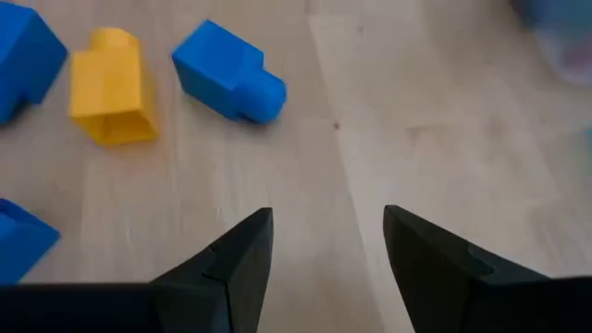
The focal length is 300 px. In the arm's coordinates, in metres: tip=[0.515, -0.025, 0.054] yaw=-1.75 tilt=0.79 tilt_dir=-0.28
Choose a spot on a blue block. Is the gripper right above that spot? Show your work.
Blue block: pixel (227, 71)
Going straight down, the gripper lands at: (308, 246)
Error right in the picture ≈ -0.046 m
Error up in the picture ≈ 0.080 m
Picture right, in the arm's axes = (cos(yaw), sin(yaw)) = (cos(-1.75), sin(-1.75)) = (-0.178, -0.984)
Picture up, in the arm's axes = (-sin(yaw), cos(yaw)) = (0.984, -0.178)
Move = error right * picture right + error up * picture up = -0.046 * (-0.178, -0.984) + 0.080 * (0.984, -0.178) = (0.087, 0.031) m
Target = tip + move = (0.515, -0.025) + (0.087, 0.031) = (0.602, 0.006) m
Length of the move = sqrt(0.087^2 + 0.031^2) = 0.092 m
Lined up (within 0.02 m)? 0.092 >= 0.02, so no
